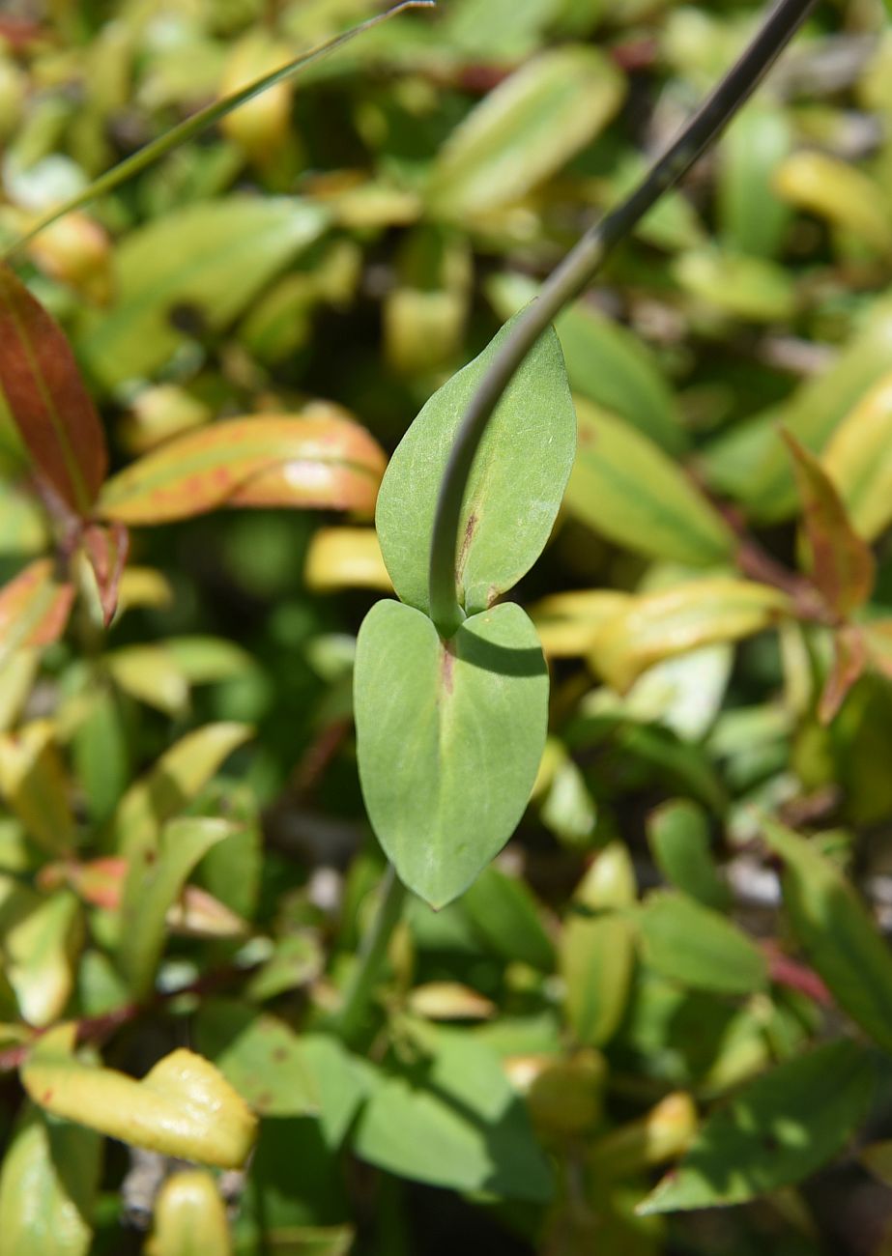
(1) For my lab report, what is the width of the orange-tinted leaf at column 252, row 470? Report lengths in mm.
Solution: 9mm
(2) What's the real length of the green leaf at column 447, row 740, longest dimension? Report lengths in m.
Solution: 0.023m
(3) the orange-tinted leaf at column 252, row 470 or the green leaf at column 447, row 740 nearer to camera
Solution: The green leaf
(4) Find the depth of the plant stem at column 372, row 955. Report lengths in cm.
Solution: 17.7cm
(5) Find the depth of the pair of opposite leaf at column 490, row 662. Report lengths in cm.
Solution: 14.5cm
